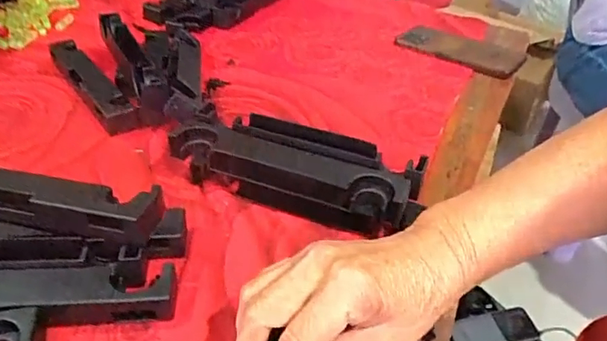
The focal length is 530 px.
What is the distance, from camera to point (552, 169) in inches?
12.49

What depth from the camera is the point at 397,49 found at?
0.705 m

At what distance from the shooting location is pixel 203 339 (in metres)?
0.330

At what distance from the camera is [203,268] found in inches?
14.89

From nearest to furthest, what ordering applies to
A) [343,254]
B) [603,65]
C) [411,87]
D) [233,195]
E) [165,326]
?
[343,254] < [165,326] < [233,195] < [411,87] < [603,65]

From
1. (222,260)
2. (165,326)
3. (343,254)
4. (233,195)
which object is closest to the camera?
(343,254)

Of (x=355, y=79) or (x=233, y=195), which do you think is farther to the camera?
(x=355, y=79)

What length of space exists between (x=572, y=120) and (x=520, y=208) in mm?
991

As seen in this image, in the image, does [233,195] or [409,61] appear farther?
[409,61]

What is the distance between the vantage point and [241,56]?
0.662m

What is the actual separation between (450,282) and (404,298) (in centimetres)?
3.3

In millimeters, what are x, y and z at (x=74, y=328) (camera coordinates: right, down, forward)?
(-145, 100, 335)

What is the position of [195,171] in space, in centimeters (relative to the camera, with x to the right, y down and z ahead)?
(-9.2, 0.1, 44.9)

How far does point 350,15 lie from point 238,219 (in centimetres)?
49.0

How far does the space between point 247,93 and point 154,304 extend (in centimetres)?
31.1

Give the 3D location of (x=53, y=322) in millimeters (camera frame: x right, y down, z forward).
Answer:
(-156, 95, 332)

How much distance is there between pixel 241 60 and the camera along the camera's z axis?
2.150ft

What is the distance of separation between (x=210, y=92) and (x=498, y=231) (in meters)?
0.382

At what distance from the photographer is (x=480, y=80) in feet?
2.093

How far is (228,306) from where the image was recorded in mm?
352

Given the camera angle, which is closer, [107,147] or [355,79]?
[107,147]

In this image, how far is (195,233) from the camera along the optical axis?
0.402 meters

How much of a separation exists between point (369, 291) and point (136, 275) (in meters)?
0.179
